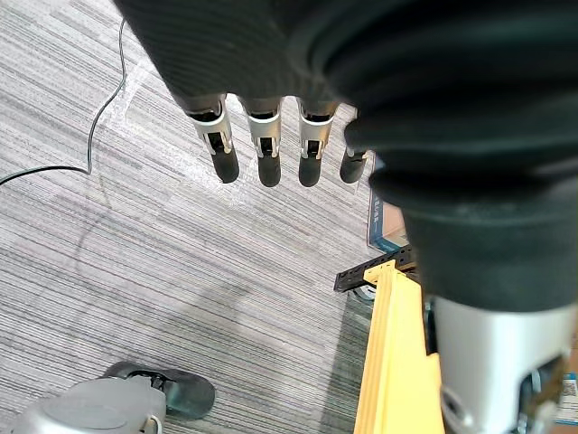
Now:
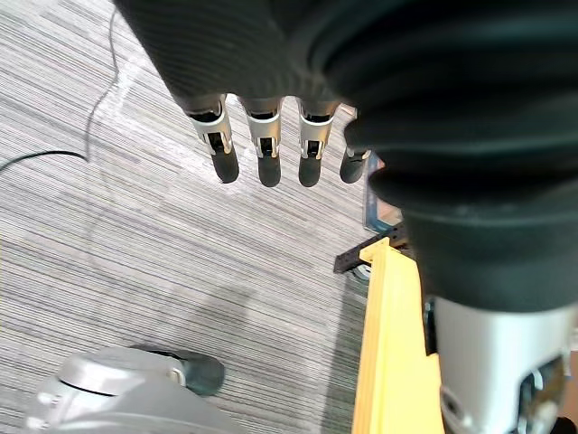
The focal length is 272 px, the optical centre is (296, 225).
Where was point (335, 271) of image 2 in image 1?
[336, 289]
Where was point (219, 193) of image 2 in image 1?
[221, 204]
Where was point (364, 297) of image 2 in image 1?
[365, 317]
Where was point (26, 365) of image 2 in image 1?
[4, 379]
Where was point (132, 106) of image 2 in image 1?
[138, 110]
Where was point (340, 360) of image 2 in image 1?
[336, 384]
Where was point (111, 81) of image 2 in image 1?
[118, 85]
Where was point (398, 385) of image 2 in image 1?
[400, 421]
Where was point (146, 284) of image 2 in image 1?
[138, 296]
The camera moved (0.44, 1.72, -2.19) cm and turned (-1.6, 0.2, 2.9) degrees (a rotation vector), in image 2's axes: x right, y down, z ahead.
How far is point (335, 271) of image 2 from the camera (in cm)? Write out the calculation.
Match in image 1: (336, 289)
Lens distortion: small
Without the rotation = (336, 289) rotated by (1.6, -0.2, -2.9) degrees = (338, 279)
Disparity in y = 279 - 271 = 8 px, too small to triangulate
Depth by eye ≈ 73.3 cm
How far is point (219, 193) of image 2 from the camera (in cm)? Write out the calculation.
Match in image 1: (221, 204)
Lens distortion: small
Without the rotation = (221, 204) rotated by (1.6, -0.2, -2.9) degrees = (219, 200)
Disparity in y = 200 - 193 = 7 px, too small to triangulate
Depth by eye ≈ 67.4 cm
